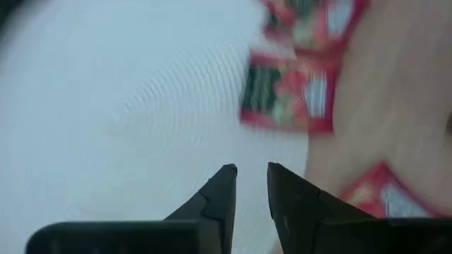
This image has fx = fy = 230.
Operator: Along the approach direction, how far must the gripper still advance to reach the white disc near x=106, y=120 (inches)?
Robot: Roughly 4.7in
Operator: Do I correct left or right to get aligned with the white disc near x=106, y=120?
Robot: Left
